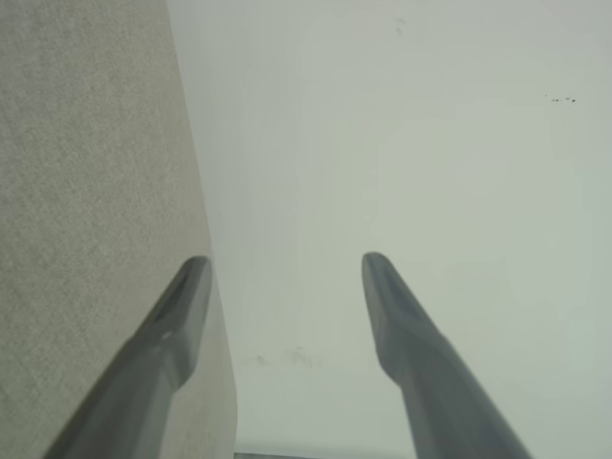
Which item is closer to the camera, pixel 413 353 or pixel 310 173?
pixel 413 353

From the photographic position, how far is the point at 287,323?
873 mm

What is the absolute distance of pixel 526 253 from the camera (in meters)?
0.734

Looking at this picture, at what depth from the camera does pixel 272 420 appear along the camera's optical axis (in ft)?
3.630

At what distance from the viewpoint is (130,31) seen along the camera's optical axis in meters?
0.247

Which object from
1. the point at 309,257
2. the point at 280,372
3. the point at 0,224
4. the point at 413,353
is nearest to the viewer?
the point at 413,353

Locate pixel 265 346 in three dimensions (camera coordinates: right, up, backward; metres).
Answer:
(-0.097, -0.280, -0.919)

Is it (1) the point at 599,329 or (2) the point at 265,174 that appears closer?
(2) the point at 265,174

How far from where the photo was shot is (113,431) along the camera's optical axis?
0.194 feet

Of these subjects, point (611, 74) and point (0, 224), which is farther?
point (611, 74)

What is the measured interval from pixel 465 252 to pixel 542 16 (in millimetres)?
399

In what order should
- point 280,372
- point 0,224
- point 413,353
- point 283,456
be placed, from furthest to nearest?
point 283,456
point 280,372
point 0,224
point 413,353

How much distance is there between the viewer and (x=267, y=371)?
3.205ft

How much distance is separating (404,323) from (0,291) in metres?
0.162

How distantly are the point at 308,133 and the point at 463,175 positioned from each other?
269 millimetres

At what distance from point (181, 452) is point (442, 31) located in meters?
0.589

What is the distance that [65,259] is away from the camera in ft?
0.617

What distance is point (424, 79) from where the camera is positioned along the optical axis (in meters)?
0.565

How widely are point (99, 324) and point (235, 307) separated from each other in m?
0.640

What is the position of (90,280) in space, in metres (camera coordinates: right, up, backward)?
(-0.118, -0.028, -0.208)

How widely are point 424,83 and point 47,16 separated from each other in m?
0.503

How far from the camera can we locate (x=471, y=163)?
635 millimetres

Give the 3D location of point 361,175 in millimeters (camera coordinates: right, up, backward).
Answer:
(92, 92, -655)
